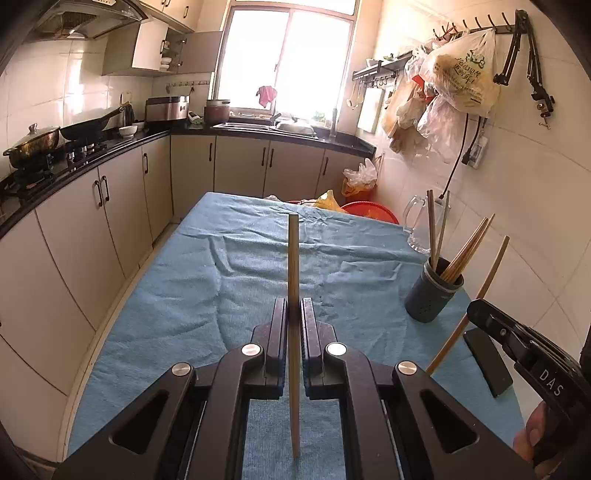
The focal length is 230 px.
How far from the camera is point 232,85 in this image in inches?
64.11

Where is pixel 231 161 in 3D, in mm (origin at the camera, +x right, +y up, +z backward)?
(-427, 581, -1440)

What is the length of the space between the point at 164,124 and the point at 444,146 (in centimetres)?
165.5

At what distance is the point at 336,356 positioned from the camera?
7.4 cm

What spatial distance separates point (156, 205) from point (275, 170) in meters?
0.87

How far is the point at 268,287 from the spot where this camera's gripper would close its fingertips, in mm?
245

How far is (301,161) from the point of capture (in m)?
1.46

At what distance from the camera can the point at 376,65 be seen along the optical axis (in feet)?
3.40

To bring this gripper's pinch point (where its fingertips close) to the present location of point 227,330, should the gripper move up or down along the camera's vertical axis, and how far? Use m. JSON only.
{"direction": "down", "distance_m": 0.080}

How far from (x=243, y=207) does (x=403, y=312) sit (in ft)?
1.50

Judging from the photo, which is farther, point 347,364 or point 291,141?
point 291,141

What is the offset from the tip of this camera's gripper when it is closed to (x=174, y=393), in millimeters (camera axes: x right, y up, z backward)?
(-36, -11, 78)

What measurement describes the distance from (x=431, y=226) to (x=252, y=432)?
387 millimetres

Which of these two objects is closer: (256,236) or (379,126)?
(256,236)

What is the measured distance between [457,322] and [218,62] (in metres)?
2.30

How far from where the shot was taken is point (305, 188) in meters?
1.56

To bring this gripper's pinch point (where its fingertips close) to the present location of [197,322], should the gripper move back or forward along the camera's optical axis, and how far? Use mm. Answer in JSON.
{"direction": "forward", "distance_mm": 152}

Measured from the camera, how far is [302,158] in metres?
1.45

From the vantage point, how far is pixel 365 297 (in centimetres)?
39.2

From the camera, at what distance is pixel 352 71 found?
148.7cm

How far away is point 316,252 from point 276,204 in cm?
22.2

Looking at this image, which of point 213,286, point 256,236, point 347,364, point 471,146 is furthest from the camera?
point 471,146

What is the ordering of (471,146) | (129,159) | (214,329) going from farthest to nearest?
1. (129,159)
2. (471,146)
3. (214,329)

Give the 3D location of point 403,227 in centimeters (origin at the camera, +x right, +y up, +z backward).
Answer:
(34.8, 5.9, -66.5)

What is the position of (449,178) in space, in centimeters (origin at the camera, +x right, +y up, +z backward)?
(56.8, 24.7, -66.0)

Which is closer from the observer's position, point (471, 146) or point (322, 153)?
point (471, 146)

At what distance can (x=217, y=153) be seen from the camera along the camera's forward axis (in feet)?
4.59
